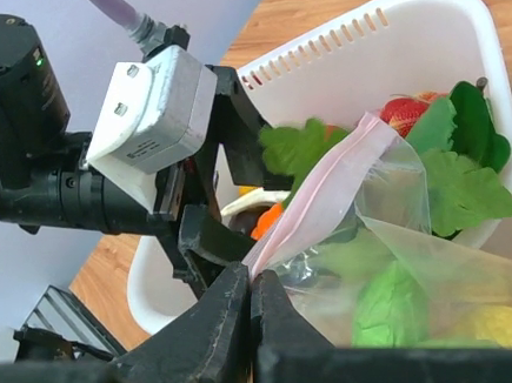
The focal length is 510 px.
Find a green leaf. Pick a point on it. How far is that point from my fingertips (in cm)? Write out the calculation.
Where the fingertips would meet: pixel (251, 275), depth: about 14.9 cm
Green leaf: pixel (472, 200), depth: about 27.9 cm
Ahead = object depth - fingertip depth = 27.9 - 14.9 = 13.0 cm
Right of the fingertips: about 11.7 cm
Down from the fingertips: about -2.6 cm
Distance = sqrt(ahead^2 + right^2 + down^2) = sqrt(13.0^2 + 11.7^2 + (-2.6)^2) = 17.7 cm
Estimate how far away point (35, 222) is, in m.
0.29
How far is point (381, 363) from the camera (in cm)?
3.4
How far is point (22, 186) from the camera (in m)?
0.27
